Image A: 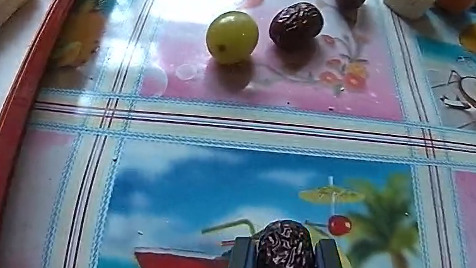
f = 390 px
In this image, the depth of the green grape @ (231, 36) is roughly 16.4cm.
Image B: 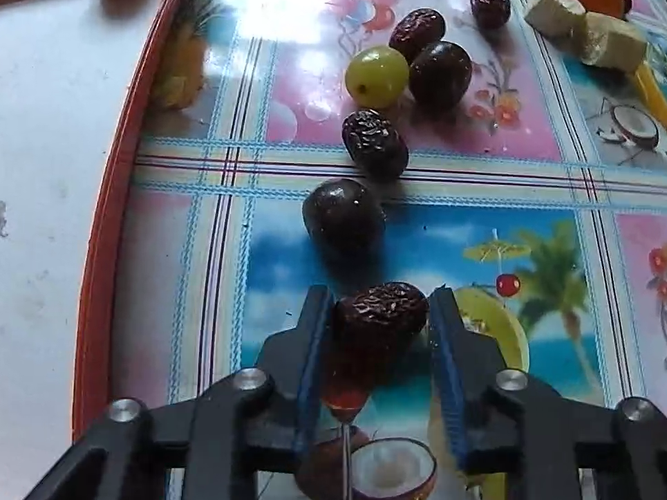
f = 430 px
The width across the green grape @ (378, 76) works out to 2.5cm.
